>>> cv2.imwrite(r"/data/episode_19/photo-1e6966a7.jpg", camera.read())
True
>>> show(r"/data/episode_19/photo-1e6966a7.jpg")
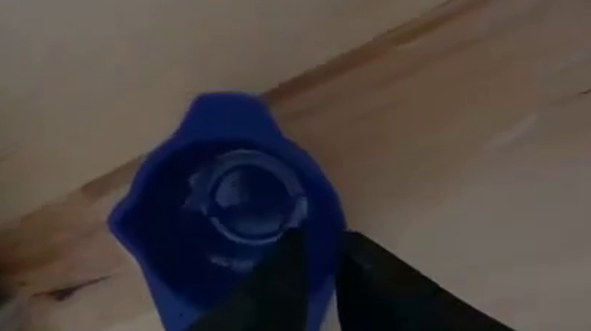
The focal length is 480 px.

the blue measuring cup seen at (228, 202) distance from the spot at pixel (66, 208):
5.8 centimetres
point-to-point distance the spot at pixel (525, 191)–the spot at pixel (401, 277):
5.9 centimetres
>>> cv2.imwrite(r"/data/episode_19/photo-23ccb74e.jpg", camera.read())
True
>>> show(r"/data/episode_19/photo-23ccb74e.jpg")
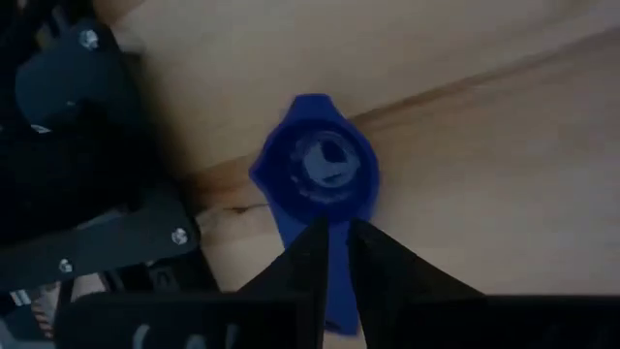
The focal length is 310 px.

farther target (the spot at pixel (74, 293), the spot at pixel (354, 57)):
the spot at pixel (74, 293)
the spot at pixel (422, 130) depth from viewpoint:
13.6 centimetres
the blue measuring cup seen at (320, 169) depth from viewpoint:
14.2 centimetres
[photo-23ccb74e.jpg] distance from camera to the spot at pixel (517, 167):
12.8 centimetres
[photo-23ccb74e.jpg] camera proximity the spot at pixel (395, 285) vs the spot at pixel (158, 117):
the spot at pixel (395, 285)
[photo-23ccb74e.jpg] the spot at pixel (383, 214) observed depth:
15.4 centimetres
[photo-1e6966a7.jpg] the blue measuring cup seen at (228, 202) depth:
12.4 centimetres
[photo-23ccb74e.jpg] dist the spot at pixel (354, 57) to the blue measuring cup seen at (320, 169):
5.1 centimetres
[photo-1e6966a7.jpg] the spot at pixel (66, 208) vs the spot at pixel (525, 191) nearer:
the spot at pixel (525, 191)
